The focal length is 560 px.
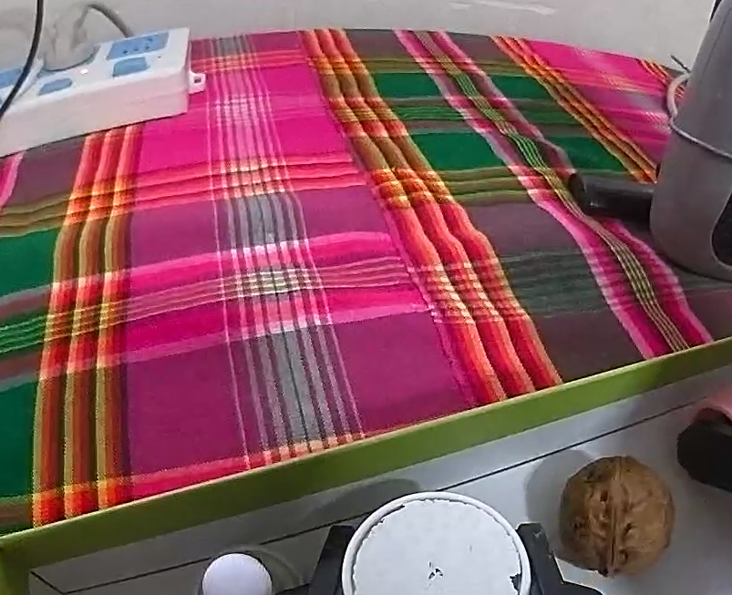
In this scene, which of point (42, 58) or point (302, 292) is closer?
point (302, 292)

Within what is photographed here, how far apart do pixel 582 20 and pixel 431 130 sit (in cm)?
31.5

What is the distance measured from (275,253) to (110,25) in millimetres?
250

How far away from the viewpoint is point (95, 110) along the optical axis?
0.25 meters

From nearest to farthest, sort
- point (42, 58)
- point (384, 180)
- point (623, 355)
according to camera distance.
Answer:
1. point (623, 355)
2. point (384, 180)
3. point (42, 58)

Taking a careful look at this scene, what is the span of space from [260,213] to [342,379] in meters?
0.08

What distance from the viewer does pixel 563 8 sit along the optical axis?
454 millimetres

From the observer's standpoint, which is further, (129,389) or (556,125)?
(556,125)

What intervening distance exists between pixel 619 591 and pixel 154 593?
11.5 centimetres

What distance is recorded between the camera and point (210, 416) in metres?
0.15

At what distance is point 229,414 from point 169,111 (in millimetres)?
184

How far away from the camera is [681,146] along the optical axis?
18.3 cm

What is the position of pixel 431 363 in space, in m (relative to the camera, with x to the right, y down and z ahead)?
(0.019, 0.019, 0.165)

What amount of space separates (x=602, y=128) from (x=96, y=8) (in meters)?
0.32

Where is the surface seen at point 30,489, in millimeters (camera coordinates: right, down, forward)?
(-93, 47, 126)

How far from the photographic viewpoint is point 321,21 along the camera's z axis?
42.3 centimetres

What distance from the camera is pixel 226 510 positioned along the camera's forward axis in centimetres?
10.6

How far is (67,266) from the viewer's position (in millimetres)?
186

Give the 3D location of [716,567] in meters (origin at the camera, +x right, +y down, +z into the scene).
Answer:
(0.098, 0.072, 0.121)

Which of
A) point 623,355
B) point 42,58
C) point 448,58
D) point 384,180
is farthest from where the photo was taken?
point 448,58

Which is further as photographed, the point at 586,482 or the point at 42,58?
the point at 42,58

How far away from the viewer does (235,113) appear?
0.27m

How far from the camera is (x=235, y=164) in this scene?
235 millimetres
